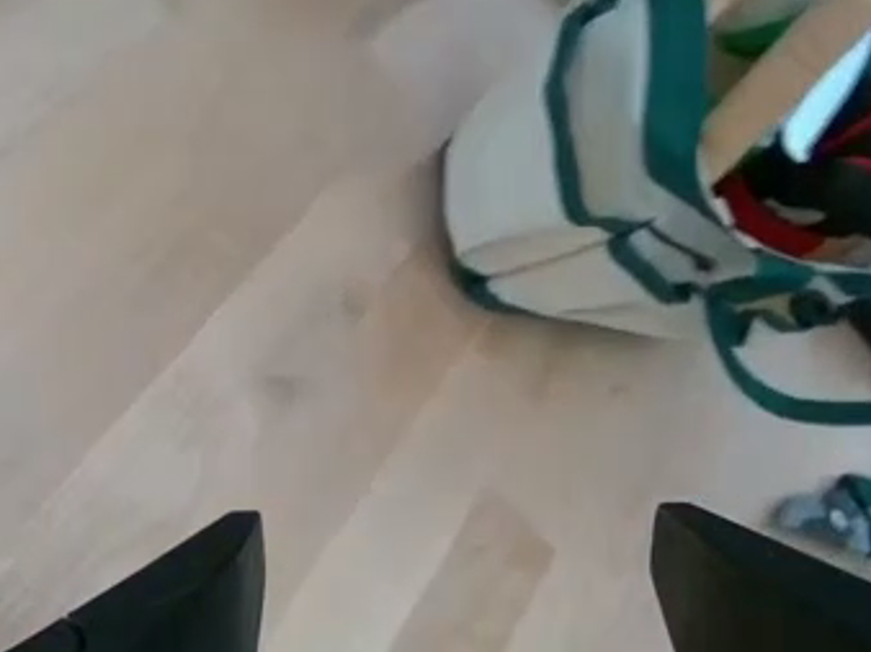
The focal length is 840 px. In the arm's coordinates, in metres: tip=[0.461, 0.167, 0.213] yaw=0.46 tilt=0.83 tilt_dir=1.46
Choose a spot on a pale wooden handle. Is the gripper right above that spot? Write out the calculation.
Pale wooden handle: pixel (854, 6)
Spot straight below the gripper: (94, 615)
Error right in the image ≈ 0.140 m
Error up in the image ≈ 0.155 m
Image right, in the arm's axes = (cos(yaw), sin(yaw)) = (cos(0.46), sin(0.46)) = (0.896, 0.444)
Image up, in the arm's axes = (-sin(yaw), cos(yaw)) = (-0.444, 0.896)
Move = error right · image right + error up · image up = 0.140 · (0.896, 0.444) + 0.155 · (-0.444, 0.896) = (0.057, 0.201) m
Goal = tip + move = (0.461, 0.167) + (0.057, 0.201) = (0.518, 0.368) m
Distance to move = √(0.057² + 0.201²) = 0.209 m
Lined up (within 0.02 m)? 0.209 ≥ 0.02, so no
